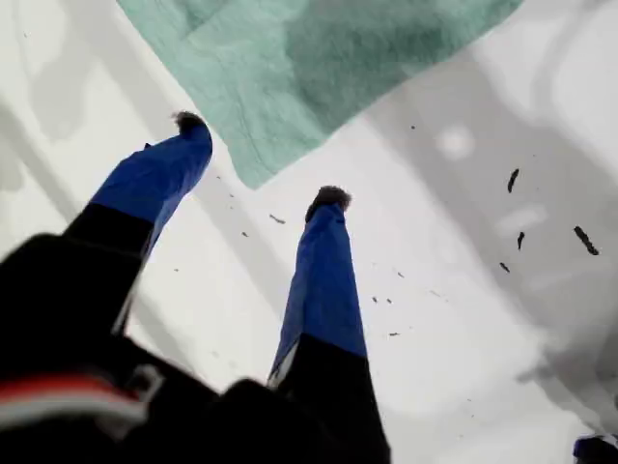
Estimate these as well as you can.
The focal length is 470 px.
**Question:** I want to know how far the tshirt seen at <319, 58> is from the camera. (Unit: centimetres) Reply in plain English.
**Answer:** The depth is 20.9 cm.

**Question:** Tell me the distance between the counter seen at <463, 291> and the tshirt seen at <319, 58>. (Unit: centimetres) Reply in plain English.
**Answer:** ~13.1 cm

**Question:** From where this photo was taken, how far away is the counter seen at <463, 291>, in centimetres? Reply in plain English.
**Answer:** It's roughly 23.5 cm from the lens.

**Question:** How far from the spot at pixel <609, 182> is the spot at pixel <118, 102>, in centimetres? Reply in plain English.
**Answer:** ~25.7 cm

